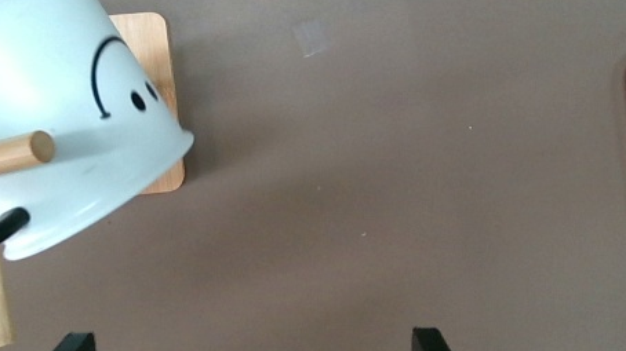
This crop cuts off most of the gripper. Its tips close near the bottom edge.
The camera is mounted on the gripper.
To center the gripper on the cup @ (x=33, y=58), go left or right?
Left.
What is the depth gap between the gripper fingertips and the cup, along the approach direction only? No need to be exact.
4 cm.
